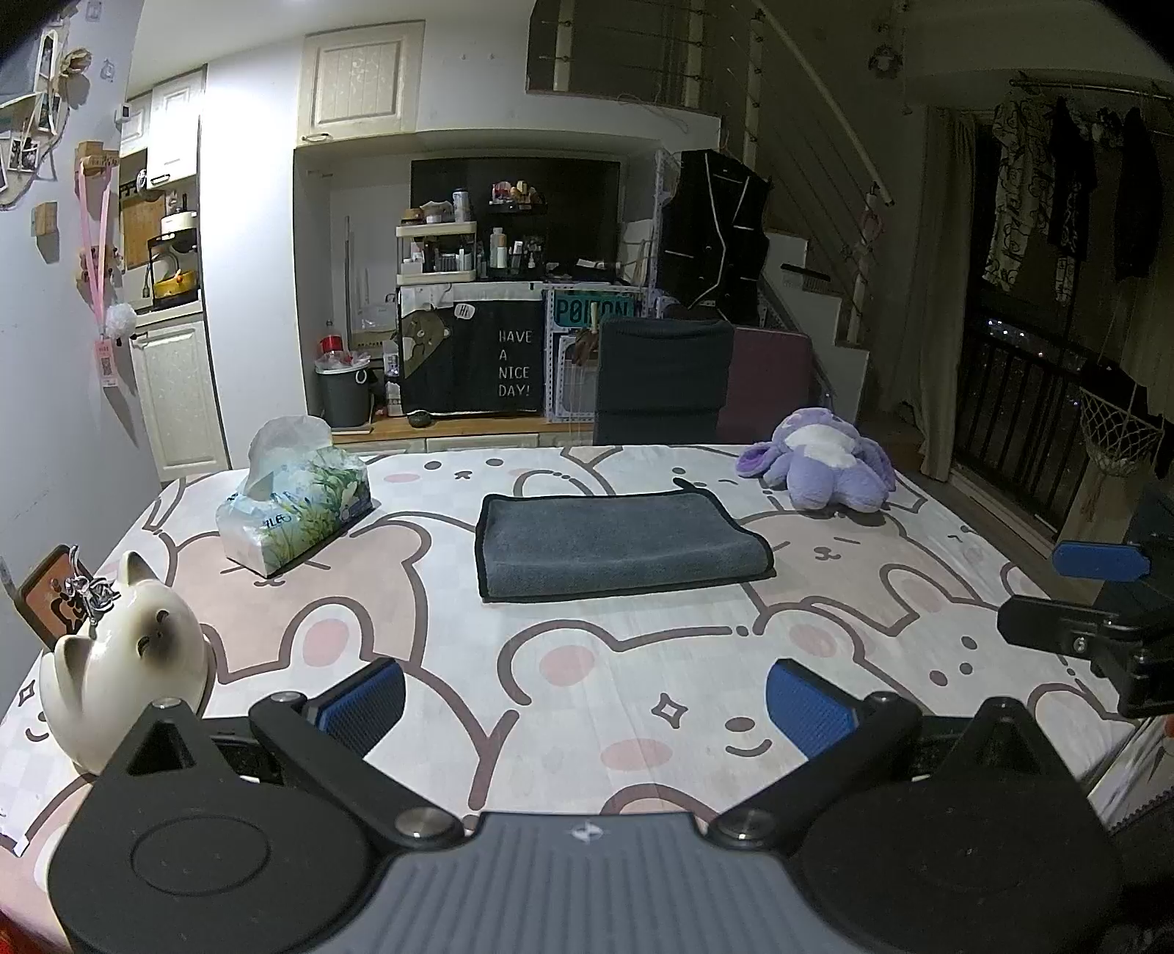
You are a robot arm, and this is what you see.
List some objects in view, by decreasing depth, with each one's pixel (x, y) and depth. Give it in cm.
gray trash bin: [345, 392], 214.3 cm
yellow pot: [183, 282], 168.0 cm
black office chair: [664, 381], 143.0 cm
purple plush toy: [820, 459], 69.3 cm
gray towel: [559, 547], 56.9 cm
tissue pack: [299, 489], 52.9 cm

